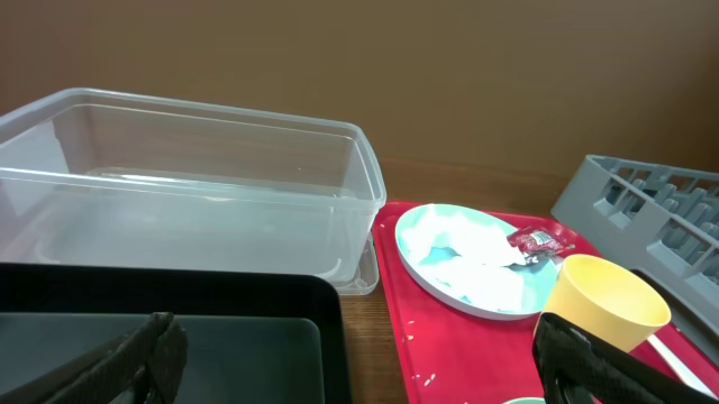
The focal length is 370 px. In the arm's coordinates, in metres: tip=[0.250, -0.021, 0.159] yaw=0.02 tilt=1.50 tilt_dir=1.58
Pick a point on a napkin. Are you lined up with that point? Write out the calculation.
Napkin: pixel (466, 253)
Spot straight below the gripper: below the image
Gap right in the image ≈ 0.150 m
Gap up in the image ≈ 0.257 m
Image right, in the arm's axes = (cos(yaw), sin(yaw)) = (cos(0.02), sin(0.02)) = (1.000, 0.020)
Image up, in the arm's axes = (-sin(yaw), cos(yaw)) = (-0.020, 1.000)
Move = gap right · image right + gap up · image up = 0.150 · (1.000, 0.020) + 0.257 · (-0.020, 1.000) = (0.145, 0.260) m
Target = tip + move = (0.250, -0.021) + (0.145, 0.260) = (0.395, 0.239) m
Distance to move = √(0.145² + 0.260²) = 0.298 m
Lined up (within 0.02 m)? 0.298 ≥ 0.02, so no
